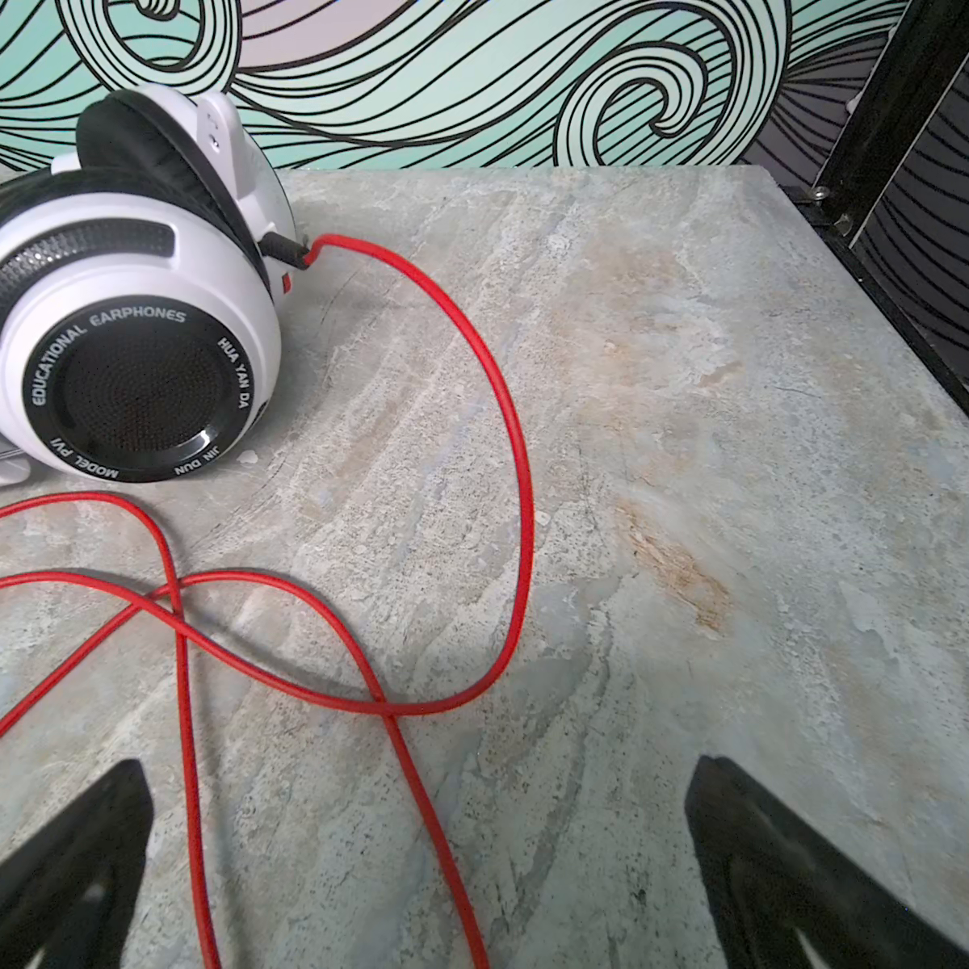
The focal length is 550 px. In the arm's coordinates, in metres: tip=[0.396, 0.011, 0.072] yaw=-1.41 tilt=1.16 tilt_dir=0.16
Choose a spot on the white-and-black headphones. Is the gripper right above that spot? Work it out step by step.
White-and-black headphones: pixel (117, 336)
Going straight down, the gripper lands at: (411, 849)
Gap right in the picture ≈ -0.087 m
Gap up in the picture ≈ 0.109 m
Picture right, in the arm's axes = (cos(yaw), sin(yaw)) = (cos(-1.41), sin(-1.41)) = (0.160, -0.987)
Picture up, in the arm's axes = (-sin(yaw), cos(yaw)) = (0.987, 0.160)
Move = gap right × picture right + gap up × picture up = -0.087 × (0.160, -0.987) + 0.109 × (0.987, 0.160) = (0.094, 0.103) m
New position = tip + move = (0.396, 0.011) + (0.094, 0.103) = (0.490, 0.114) m
Length of the move = √(0.094² + 0.103²) = 0.139 m
Lined up (within 0.02 m)? 0.139 ≥ 0.02, so no
